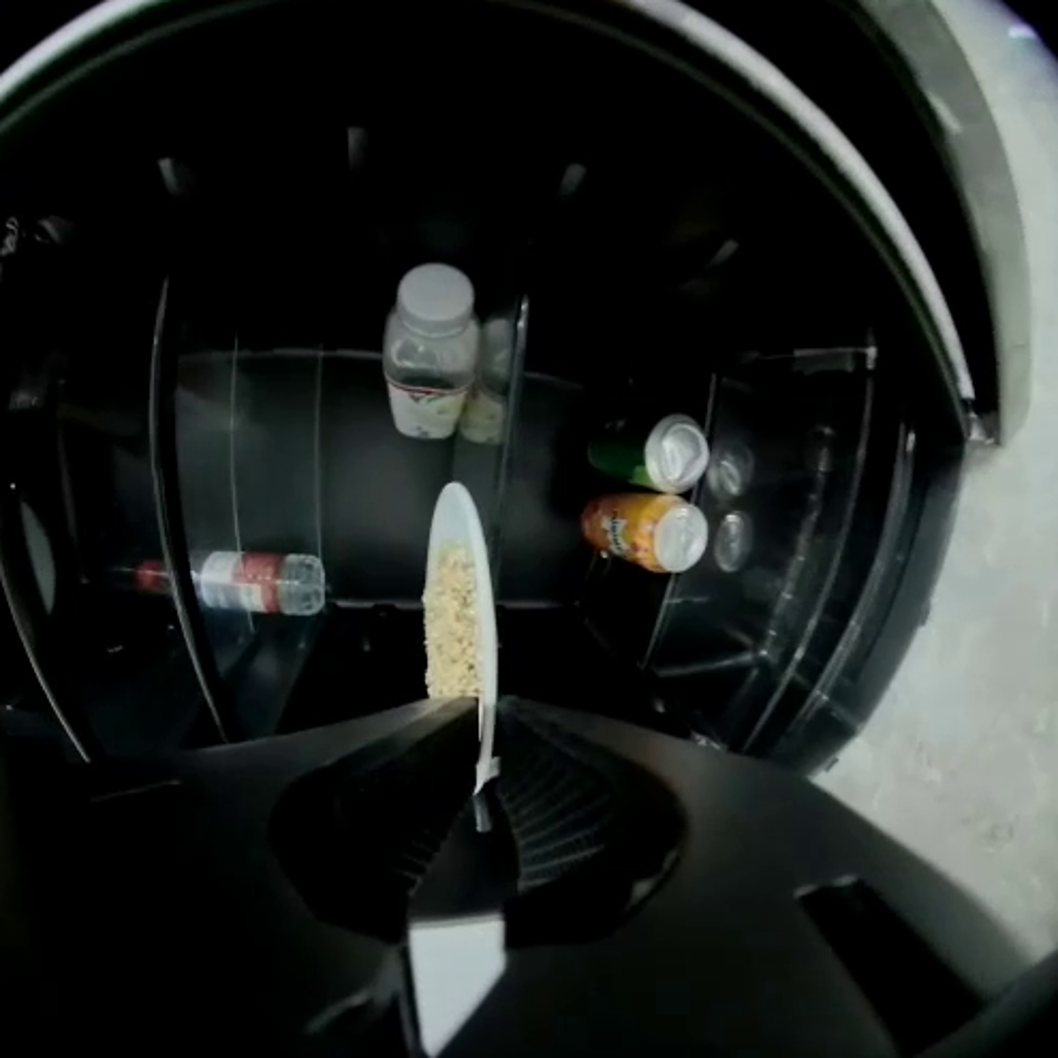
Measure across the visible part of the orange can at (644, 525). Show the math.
True size ≈ 6.8 cm
Edge pixels: (641, 568), (647, 493)
Apparent size = √((647 − 641)² + (568 − 493)²) = 75 px
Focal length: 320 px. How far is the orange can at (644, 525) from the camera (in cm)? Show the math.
Depth = focal length × true size ÷ apparent size = 320 × 6.8 ÷ 75 = 29.0 cm
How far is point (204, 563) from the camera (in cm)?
28.7
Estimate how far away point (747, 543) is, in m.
0.28
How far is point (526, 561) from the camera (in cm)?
39.4
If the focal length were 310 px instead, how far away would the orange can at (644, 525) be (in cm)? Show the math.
Depth = focal length × true size ÷ apparent size = 310 × 6.8 ÷ 75 = 28.1 cm
